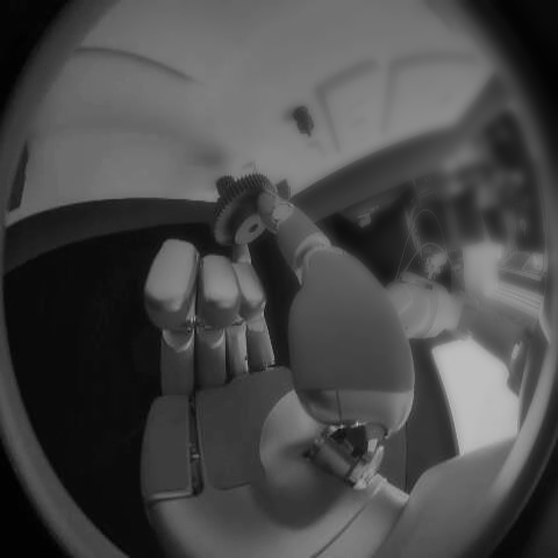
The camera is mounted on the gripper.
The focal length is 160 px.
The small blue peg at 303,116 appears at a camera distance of 9.9 cm.
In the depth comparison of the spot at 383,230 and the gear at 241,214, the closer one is the gear at 241,214.
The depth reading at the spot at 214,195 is 18.1 cm.
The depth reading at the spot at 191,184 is 13.9 cm.
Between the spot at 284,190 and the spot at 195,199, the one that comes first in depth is the spot at 195,199.
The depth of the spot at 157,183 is 11.1 cm.
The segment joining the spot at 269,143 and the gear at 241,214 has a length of 7.0 cm.
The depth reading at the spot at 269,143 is 13.1 cm.
